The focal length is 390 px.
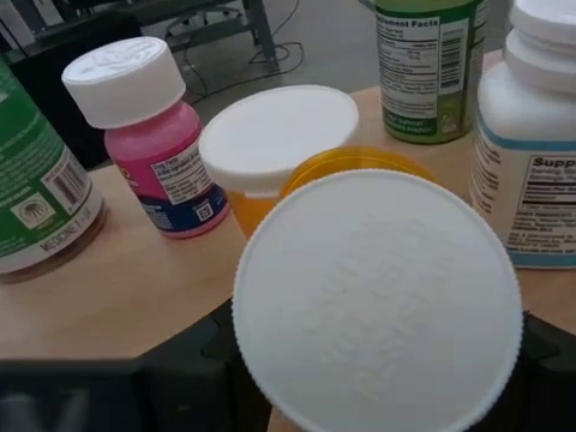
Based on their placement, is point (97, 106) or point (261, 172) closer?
point (261, 172)

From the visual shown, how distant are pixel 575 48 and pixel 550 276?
0.077 m

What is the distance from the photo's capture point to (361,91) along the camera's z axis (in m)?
0.246

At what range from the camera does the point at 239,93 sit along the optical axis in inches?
93.73

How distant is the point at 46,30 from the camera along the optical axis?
193.5 centimetres

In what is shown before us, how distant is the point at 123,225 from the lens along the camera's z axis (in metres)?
0.201

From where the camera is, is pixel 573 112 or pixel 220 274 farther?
pixel 220 274

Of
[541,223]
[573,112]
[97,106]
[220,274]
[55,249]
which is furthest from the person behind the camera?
[55,249]

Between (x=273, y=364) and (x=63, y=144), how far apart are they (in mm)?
174

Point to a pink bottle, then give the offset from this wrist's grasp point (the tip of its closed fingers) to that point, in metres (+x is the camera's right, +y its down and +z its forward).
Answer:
[153, 137], offset (-0.069, -0.049, 0.039)

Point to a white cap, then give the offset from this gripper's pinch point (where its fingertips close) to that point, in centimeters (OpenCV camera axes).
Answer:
(379, 299), offset (-0.6, -0.8, -5.1)

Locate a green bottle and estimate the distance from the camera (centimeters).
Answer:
[429, 60], 16.3 centimeters

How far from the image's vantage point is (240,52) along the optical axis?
2.828 meters

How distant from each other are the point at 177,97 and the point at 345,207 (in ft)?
0.343

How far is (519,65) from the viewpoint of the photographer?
0.092 metres

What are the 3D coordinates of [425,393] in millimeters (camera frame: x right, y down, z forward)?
(19, 24, 52)

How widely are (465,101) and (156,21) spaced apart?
249.7cm

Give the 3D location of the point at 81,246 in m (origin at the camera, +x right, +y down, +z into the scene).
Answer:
(-0.098, 0.015, 0.193)

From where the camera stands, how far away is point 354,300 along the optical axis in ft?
0.190

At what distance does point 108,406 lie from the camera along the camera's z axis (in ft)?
0.116
